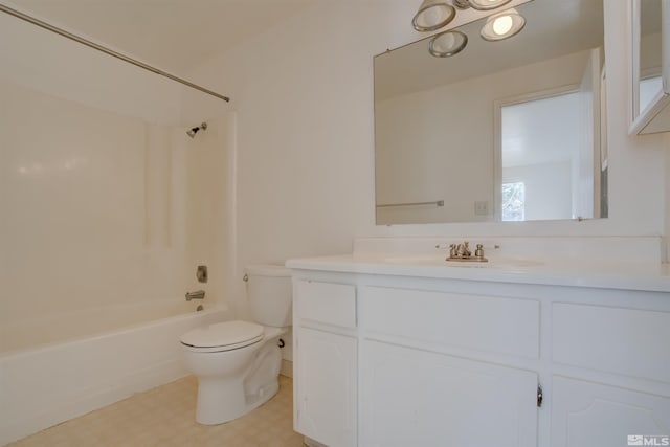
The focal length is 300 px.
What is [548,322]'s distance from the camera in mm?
810

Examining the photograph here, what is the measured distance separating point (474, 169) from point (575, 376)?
3.04ft

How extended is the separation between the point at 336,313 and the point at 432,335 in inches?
14.5

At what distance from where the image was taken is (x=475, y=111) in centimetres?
145

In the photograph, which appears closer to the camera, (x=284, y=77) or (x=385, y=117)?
(x=385, y=117)

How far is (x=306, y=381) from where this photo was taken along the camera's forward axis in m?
1.26

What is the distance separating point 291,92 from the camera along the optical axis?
203cm

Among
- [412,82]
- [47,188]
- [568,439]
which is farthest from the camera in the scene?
[47,188]

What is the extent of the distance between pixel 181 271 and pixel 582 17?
2.99 meters

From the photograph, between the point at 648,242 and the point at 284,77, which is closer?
the point at 648,242

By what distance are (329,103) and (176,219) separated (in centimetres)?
169

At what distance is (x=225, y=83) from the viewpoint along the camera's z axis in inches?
96.5

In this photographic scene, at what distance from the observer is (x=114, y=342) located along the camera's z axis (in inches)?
67.4

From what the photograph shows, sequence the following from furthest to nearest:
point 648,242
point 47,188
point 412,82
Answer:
point 47,188 > point 412,82 > point 648,242

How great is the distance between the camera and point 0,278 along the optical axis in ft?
5.90

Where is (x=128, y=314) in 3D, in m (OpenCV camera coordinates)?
(-1.58, 0.70, 2.34)

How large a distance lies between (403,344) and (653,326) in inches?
24.6

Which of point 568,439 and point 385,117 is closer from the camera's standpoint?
point 568,439

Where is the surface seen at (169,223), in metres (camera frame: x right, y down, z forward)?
(-1.43, 0.00, 2.62)

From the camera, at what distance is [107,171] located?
7.51 ft

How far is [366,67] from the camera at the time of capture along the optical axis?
1711mm

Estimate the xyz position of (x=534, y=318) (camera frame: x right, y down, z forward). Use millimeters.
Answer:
(539, 257, 824)

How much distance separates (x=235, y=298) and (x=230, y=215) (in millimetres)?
639
